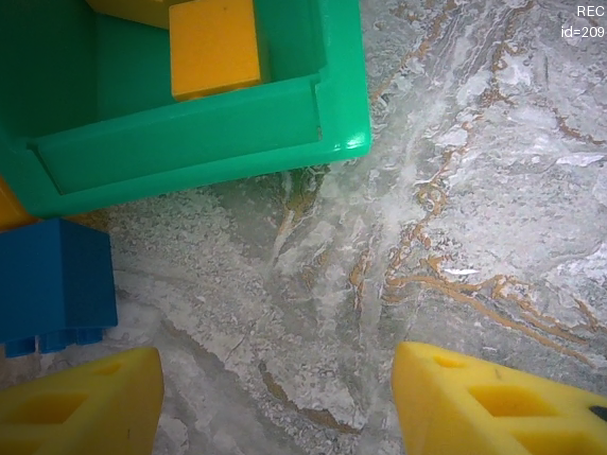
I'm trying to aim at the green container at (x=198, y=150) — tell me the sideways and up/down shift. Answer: left by 2.5 centimetres, then up by 3.2 centimetres
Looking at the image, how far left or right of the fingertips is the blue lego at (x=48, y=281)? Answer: left by 7.6 centimetres
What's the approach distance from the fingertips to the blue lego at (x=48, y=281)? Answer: 4.5 centimetres
